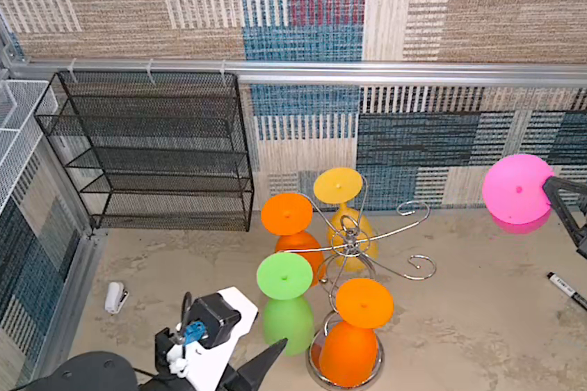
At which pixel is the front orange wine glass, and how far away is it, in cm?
(348, 355), 73.0 cm
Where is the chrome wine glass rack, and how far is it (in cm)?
(366, 386), 96.0 cm
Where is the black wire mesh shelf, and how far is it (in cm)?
(145, 150), 112.6 cm
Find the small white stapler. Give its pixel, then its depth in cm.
(116, 291), 105.6 cm
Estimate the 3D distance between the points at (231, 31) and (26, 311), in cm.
65.4
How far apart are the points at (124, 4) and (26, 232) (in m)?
0.469
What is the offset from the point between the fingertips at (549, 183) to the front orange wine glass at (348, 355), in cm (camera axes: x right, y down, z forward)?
-20.6, 21.3, 16.5
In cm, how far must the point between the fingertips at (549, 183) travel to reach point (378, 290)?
24.2
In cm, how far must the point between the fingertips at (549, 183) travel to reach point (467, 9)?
49.3
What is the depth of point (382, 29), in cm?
93.2
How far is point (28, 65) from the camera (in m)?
0.941
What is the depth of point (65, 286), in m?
1.172
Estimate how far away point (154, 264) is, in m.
1.148
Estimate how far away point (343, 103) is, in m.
1.056
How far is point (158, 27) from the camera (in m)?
0.916
